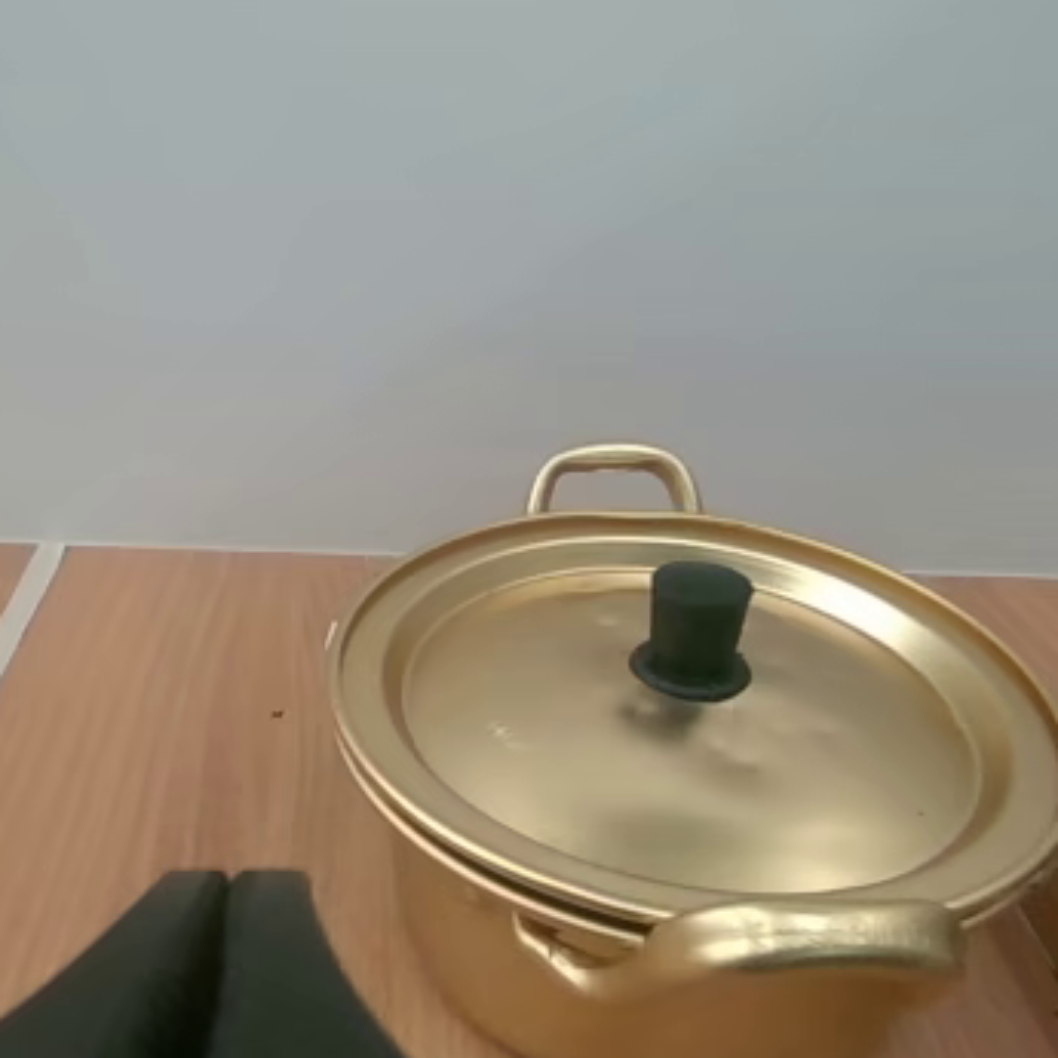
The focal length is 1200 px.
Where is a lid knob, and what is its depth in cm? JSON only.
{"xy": [700, 630], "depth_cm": 26.7}
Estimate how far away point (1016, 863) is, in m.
0.229
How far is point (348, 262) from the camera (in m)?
0.440
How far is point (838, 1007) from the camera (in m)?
0.237
